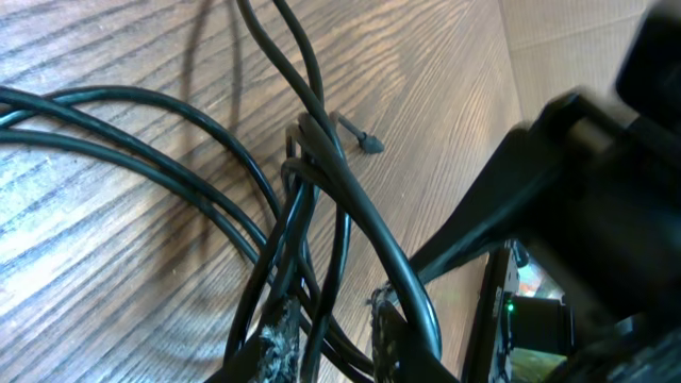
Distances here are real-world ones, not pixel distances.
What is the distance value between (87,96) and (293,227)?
0.081 m

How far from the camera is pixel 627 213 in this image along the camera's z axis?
106 millimetres

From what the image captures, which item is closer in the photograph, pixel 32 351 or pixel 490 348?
pixel 32 351

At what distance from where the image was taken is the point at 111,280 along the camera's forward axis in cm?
11.6

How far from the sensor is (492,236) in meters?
0.130

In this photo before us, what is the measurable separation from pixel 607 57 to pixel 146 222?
33.35 inches

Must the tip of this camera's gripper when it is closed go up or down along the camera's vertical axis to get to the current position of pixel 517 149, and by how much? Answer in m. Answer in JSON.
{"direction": "up", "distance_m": 0.049}

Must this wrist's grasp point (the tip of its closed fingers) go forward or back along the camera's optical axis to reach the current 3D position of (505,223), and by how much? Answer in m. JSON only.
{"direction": "forward", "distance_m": 0.033}

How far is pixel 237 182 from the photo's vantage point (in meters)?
0.161

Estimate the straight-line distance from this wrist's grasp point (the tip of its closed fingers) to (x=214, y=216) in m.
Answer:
0.077

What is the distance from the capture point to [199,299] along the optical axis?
14.1 cm

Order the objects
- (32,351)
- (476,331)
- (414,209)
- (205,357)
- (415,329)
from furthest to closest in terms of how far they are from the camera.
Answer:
(476,331) > (414,209) > (205,357) > (32,351) > (415,329)

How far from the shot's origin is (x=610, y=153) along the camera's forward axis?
0.111m

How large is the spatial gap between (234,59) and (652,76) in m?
0.154

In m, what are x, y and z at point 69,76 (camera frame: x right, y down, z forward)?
(-0.088, -0.038, 0.111)

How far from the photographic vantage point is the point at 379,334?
3.31 inches

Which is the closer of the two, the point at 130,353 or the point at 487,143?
the point at 130,353

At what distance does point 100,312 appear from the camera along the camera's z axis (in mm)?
113

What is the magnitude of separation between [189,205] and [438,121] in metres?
0.298

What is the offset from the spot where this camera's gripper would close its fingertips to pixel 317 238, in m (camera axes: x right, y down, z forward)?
(-0.013, -0.006, 0.107)

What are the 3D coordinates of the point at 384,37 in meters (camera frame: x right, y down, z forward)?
(0.036, -0.129, 0.288)

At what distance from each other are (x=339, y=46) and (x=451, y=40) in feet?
0.831

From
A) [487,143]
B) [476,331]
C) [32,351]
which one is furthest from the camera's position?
[487,143]

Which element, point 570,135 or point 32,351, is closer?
point 32,351

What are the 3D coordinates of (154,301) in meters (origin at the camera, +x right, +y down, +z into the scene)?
(-0.069, 0.041, 0.127)

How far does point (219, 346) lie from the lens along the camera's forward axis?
0.147m

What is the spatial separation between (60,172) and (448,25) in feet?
1.427
